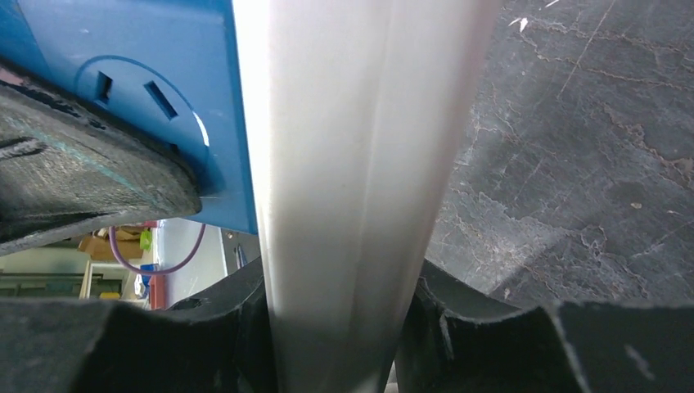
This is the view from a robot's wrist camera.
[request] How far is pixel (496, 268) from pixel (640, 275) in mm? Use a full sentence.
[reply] distance from pixel (496, 268) to pixel (640, 275) is roughly 66 mm
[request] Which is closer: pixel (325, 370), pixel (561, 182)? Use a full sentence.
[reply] When pixel (325, 370) and pixel (561, 182) are compared by distance to the camera, the closer is pixel (325, 370).
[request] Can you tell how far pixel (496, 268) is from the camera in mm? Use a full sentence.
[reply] The camera is separated from pixel (496, 268) by 202 mm.
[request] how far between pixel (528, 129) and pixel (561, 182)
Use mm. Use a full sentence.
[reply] The actual distance between pixel (528, 129) and pixel (561, 182) is close to 36 mm.
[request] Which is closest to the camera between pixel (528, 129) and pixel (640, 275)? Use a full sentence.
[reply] The nearer to the camera, of pixel (528, 129) and pixel (640, 275), is pixel (640, 275).
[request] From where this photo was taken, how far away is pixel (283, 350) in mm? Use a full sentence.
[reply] The estimated depth of pixel (283, 350) from the camera is 87 mm.
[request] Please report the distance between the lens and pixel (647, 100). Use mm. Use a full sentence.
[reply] Measured from the camera, pixel (647, 100) is 158 mm away.
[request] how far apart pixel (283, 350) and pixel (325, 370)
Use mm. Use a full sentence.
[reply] A string stretched from pixel (283, 350) to pixel (325, 370) would measure 13 mm.
